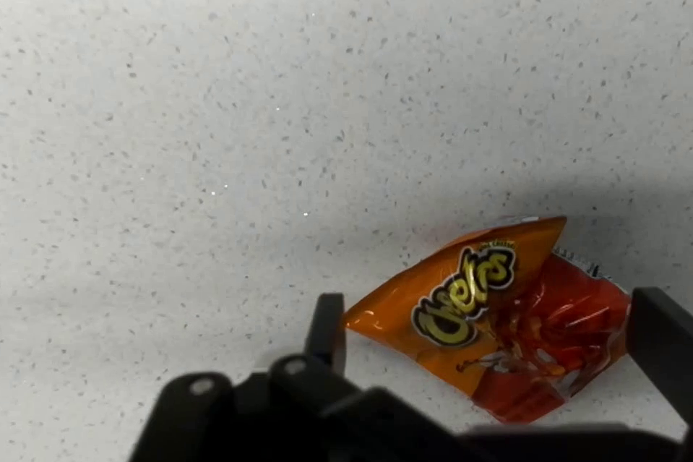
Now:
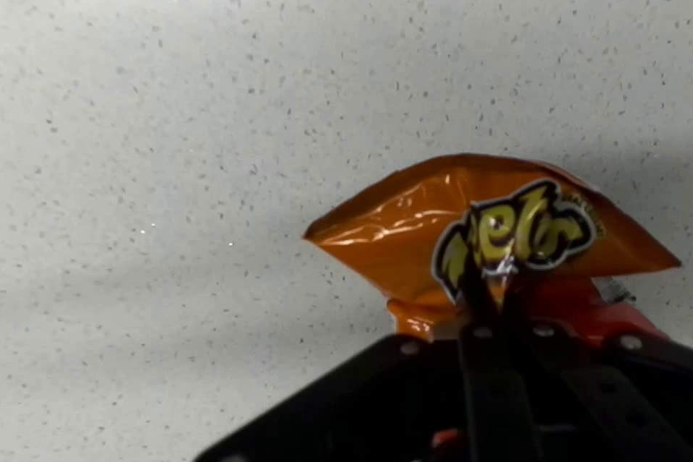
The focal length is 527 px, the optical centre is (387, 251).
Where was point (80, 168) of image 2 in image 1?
[154, 117]
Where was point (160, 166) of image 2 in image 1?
[240, 123]
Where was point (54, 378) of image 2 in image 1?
[97, 345]
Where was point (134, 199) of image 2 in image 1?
[208, 156]
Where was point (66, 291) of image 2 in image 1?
[122, 251]
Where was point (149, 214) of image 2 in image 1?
[221, 174]
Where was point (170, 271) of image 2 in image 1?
[237, 238]
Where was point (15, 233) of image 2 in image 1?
[75, 183]
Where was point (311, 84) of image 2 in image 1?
[412, 47]
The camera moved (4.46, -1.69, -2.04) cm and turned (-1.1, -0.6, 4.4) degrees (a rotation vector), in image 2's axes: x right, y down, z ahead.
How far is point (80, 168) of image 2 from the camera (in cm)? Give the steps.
Same point in image 1: (154, 117)
Lens distortion: small
With the camera's turn undone = (154, 117) rotated by (1.1, 0.6, -4.4) degrees = (150, 125)
Parallax in x = 150 - 80 = 70 px
Pixels from centre = 150 - 387 = -237 px
Depth = (focal length * move right - pixels from centre * move ahead) / parallax = (527 * 4.46 - (-237) * (-2.04)) / 70 = (2350.42 - 483.48) / 70 = 1866.94 / 70 = 26.7 cm
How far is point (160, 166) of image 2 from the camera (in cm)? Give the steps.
Same point in image 1: (240, 123)
Lens distortion: small
With the camera's turn undone = (240, 123) rotated by (1.1, 0.6, -4.4) degrees = (235, 124)
Parallax in x = 235 - 160 = 75 px
Pixels from centre = 235 - 387 = -152 px
Depth = (focal length * move right - pixels from centre * move ahead) / parallax = (527 * 4.46 - (-152) * (-2.04)) / 75 = (2350.42 - 310.08) / 75 = 2040.34 / 75 = 27.2 cm
